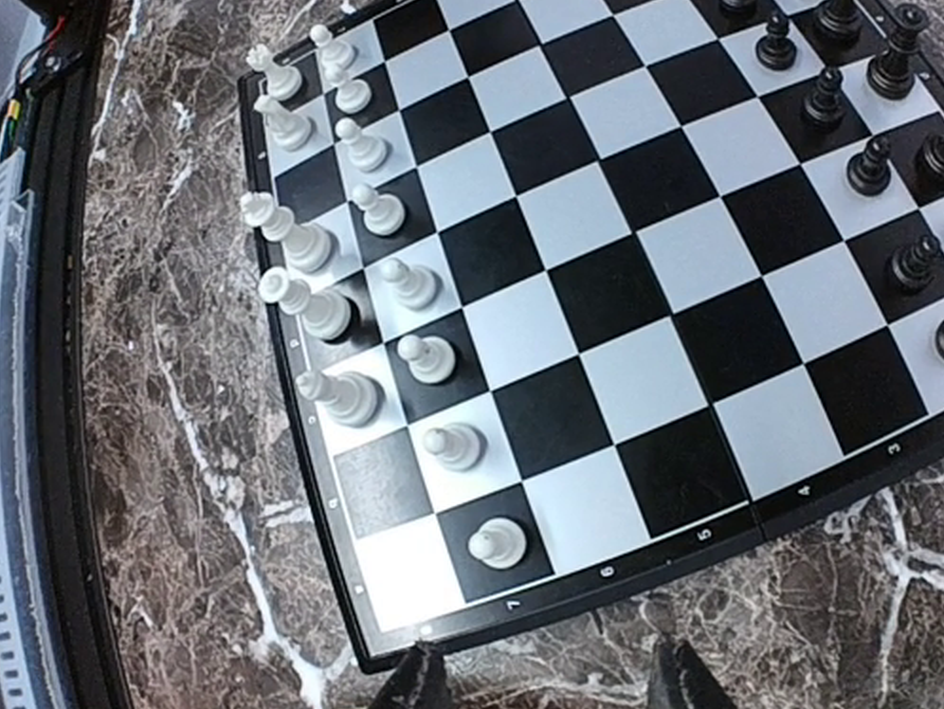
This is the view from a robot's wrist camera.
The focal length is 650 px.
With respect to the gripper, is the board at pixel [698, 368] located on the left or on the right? For alignment with the board at pixel [698, 368], the direction of travel is right.
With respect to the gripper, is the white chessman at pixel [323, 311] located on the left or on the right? For alignment with the white chessman at pixel [323, 311], the direction of travel is left.
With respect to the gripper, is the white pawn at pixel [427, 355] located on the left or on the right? For alignment with the white pawn at pixel [427, 355], the direction of travel is left.
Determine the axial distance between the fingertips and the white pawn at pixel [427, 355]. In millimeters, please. To be level with the white pawn at pixel [427, 355], the gripper must still advance 126 millimeters.
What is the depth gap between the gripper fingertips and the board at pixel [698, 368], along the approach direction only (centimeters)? The fingertips would draw level with the board at pixel [698, 368] after a forward move of 11.5 centimeters.
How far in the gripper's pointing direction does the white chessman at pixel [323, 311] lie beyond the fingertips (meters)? The forward distance from the fingertips along the approach axis to the white chessman at pixel [323, 311] is 0.144 meters.
